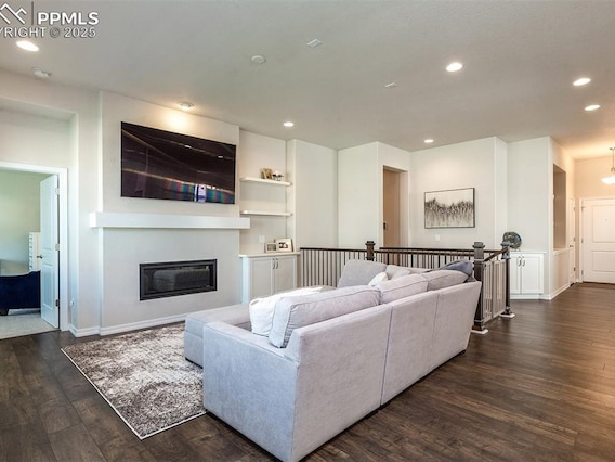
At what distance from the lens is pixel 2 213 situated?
25.9ft

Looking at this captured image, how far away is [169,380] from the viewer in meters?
2.98

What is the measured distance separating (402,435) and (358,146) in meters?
5.76

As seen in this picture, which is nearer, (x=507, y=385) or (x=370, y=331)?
(x=370, y=331)

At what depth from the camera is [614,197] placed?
813 cm

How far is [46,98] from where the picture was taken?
413cm

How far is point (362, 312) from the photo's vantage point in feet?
7.23

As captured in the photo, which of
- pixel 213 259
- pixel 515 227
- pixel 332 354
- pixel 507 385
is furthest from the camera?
pixel 515 227

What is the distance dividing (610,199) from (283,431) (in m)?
9.86

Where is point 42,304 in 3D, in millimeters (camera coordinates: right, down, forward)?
(-3918, 1082, 5175)

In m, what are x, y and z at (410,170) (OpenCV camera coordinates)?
(2.28, -1.33, 7.65)

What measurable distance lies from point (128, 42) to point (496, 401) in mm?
4377

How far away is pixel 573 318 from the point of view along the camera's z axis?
5.08 m

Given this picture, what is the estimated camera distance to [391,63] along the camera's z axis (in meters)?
3.61

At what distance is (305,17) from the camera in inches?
112

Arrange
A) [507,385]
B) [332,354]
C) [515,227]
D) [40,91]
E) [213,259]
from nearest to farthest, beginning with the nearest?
[332,354]
[507,385]
[40,91]
[213,259]
[515,227]

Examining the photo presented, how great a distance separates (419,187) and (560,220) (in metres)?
3.34

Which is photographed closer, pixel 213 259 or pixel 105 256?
pixel 105 256

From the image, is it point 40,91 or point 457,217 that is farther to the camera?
point 457,217

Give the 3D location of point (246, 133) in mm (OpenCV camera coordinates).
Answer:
(-1093, -1737, 6238)

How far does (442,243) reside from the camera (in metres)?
7.18

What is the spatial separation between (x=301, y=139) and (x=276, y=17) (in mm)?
3859

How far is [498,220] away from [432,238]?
50.2 inches
